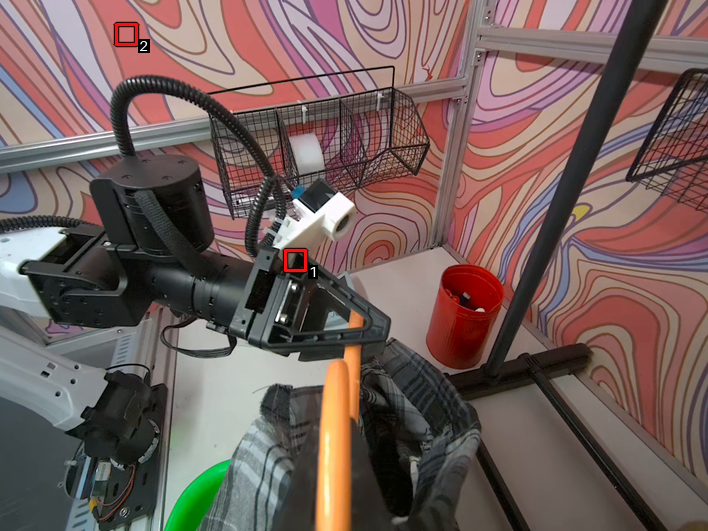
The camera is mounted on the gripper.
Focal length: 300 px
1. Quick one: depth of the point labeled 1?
Roughly 207 millimetres
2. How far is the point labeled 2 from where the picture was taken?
Roughly 426 millimetres
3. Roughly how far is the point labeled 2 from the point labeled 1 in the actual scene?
Roughly 493 millimetres
